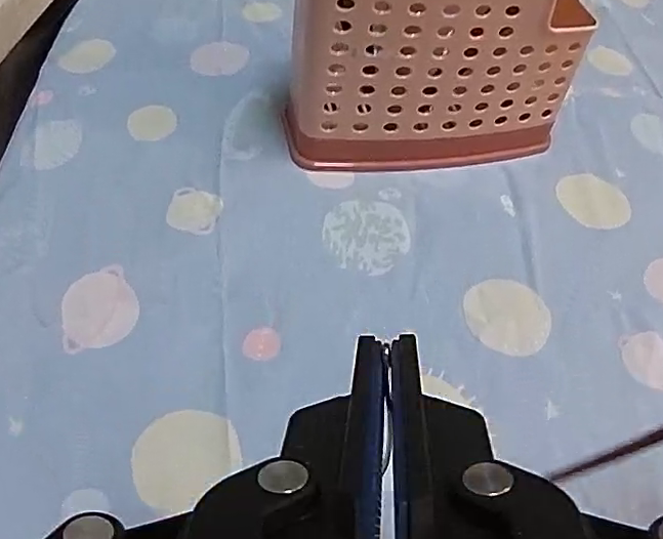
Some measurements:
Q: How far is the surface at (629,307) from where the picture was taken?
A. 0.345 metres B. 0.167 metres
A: A.
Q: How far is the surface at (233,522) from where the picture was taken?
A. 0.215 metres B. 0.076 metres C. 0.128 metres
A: B.
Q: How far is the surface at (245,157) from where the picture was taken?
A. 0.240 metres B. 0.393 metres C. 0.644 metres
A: B.
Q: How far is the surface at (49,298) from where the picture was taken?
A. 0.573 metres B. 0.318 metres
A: B.
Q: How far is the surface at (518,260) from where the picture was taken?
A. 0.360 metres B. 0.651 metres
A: A.
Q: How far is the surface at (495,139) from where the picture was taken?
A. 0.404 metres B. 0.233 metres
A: A.
